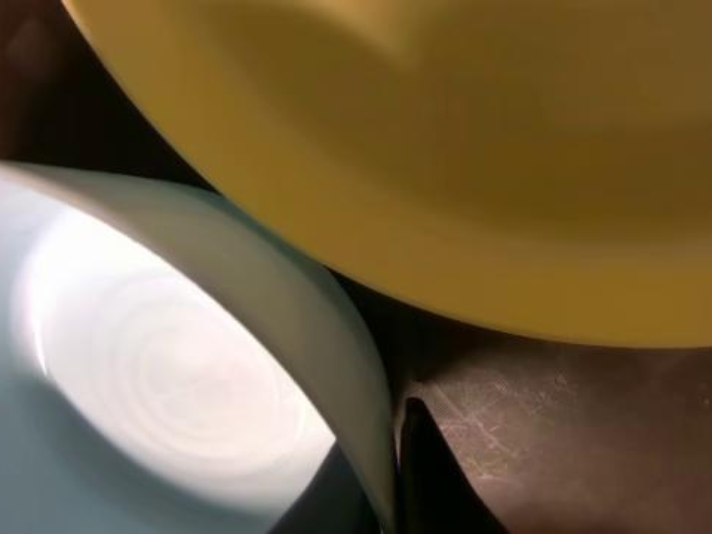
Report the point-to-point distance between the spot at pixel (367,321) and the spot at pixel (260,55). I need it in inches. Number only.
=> 2.2
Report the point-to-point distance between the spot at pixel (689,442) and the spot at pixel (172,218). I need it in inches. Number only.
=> 4.2
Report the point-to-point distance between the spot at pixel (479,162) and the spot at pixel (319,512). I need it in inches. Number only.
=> 2.4
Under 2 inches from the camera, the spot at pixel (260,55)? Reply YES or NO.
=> NO.
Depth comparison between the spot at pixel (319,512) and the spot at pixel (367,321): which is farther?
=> spot at pixel (367,321)
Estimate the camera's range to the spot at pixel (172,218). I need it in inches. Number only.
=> 3.1
